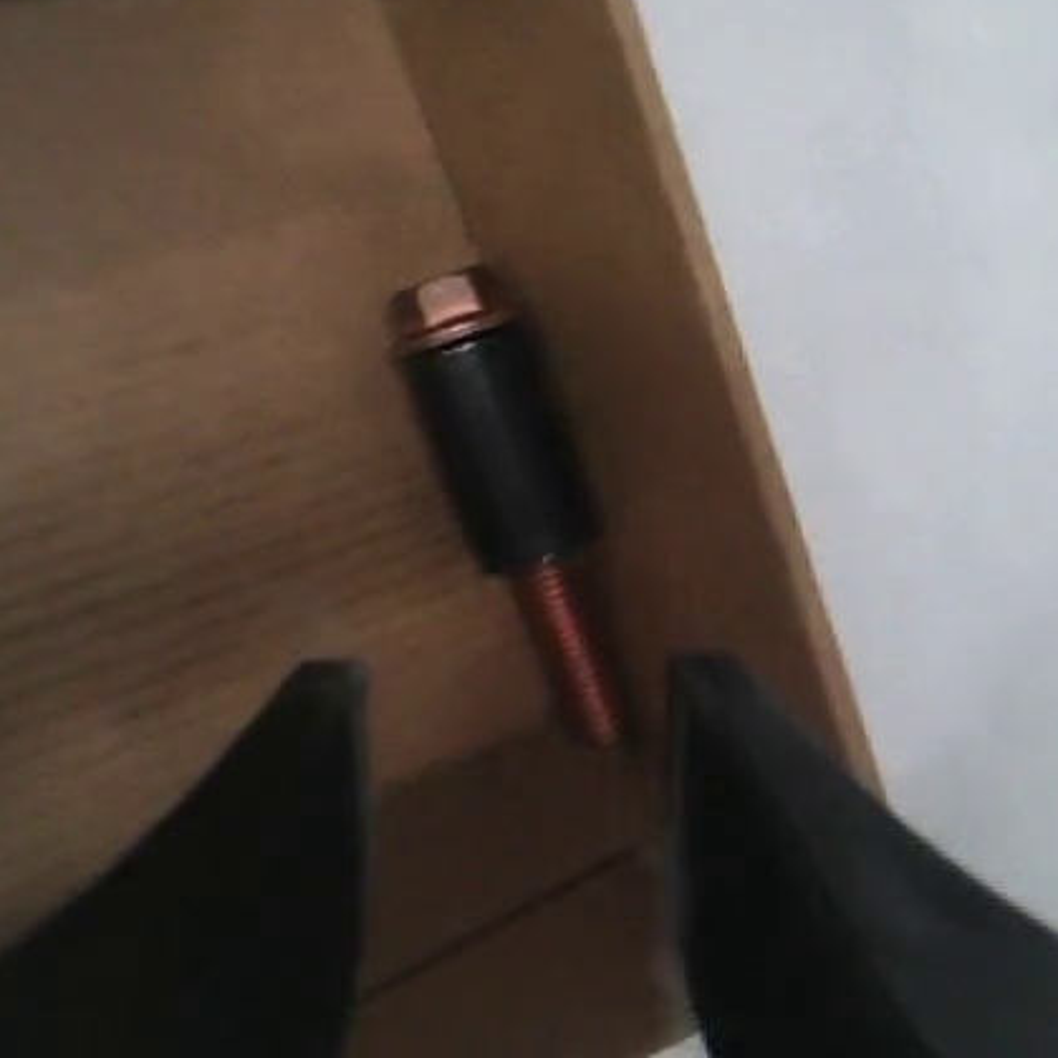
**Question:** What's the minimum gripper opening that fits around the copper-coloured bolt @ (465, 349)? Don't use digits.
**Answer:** eighteen millimetres

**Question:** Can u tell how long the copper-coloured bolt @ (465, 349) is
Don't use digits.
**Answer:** seventy-one millimetres

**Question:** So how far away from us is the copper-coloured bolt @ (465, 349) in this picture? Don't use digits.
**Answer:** one hundred sixty-eight millimetres

